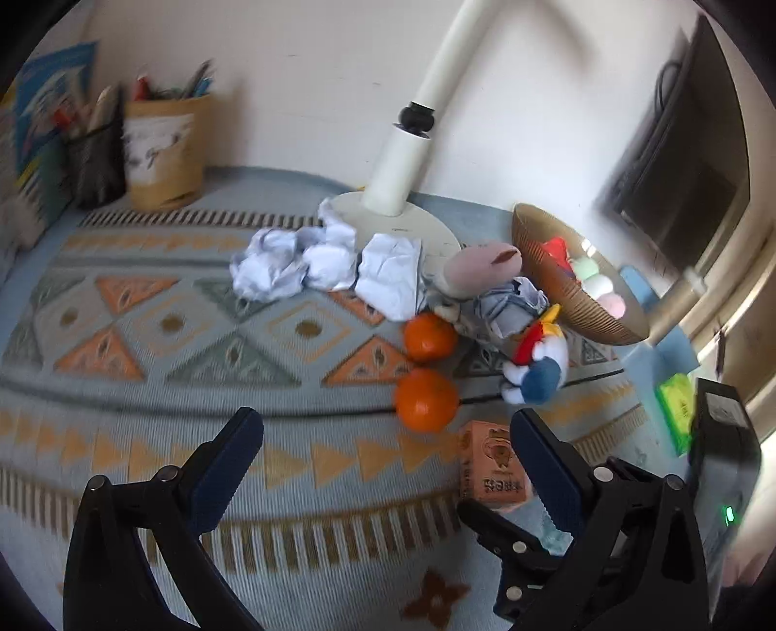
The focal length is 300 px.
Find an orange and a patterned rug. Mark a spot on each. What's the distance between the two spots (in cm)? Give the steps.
Orange: at (424, 395), depth ~ 16.7 cm
Patterned rug: at (133, 351), depth ~ 14.0 cm
Gap across the image ~ 18.5 cm
Depth gap = 16.7 - 14.0 = 2.7 cm
Straight-line distance = sqrt(gap across the image**2 + depth gap**2) = sqrt(18.5**2 + 2.7**2) = 18.7 cm
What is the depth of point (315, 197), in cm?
32.6
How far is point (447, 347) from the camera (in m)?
0.205
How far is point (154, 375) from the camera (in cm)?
13.9
